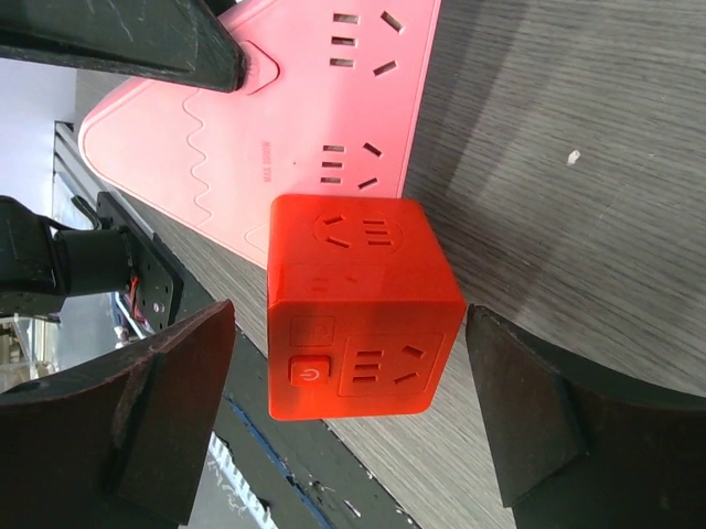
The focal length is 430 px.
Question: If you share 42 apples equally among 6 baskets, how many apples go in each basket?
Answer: Each basket gets 7 apples.

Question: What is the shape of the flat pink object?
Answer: A triangle with rounded corners

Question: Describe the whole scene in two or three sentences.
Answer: A red cube with power outlet slots and a power button sits between two dark gripper fingers, above a grey wood-grain surface. Behind it is a flat pink triangular piece with similar outlet slots. Some black equipment and a cluttered background are visible on the left.

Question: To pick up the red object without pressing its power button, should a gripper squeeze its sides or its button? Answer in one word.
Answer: Sides

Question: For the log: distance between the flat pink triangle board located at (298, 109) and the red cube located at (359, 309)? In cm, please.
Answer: 6.9 centimetres

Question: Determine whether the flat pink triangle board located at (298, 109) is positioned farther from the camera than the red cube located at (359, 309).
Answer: yep

